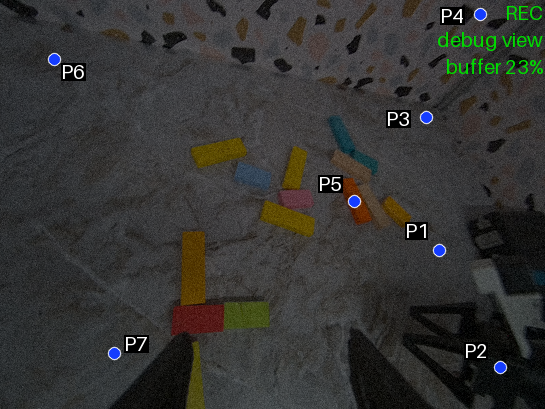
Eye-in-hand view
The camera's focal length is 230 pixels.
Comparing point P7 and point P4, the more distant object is point P4.
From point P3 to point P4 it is 22.7 cm.
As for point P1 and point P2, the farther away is point P1.
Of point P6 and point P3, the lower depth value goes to point P6.
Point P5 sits 43.6 cm from the camera.
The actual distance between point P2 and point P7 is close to 40.5 cm.
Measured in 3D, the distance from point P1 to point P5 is 21.7 cm.
